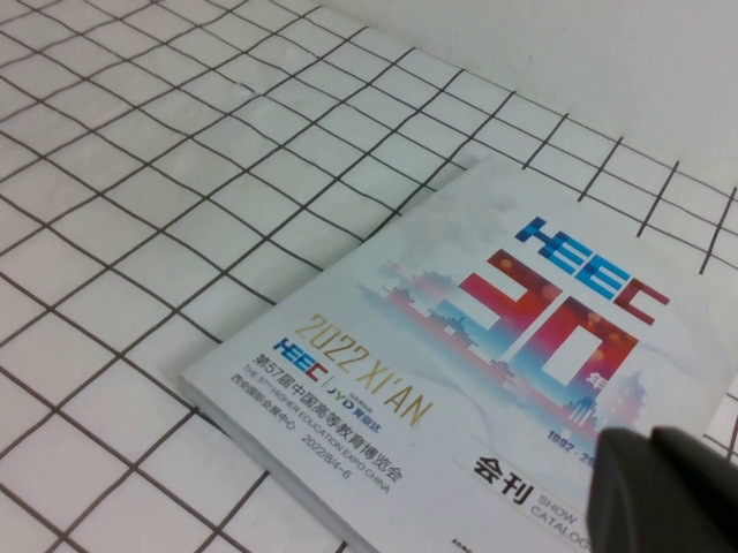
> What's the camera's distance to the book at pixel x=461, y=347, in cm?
approx. 39.1 centimeters
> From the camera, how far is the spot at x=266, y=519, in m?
approx. 0.319 meters
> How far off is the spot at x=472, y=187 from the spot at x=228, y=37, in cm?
approx. 25.9 centimeters
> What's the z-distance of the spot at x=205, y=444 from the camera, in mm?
approx. 337 millimeters
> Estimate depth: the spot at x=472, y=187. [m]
approx. 0.494 meters
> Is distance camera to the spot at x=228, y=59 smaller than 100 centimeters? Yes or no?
yes
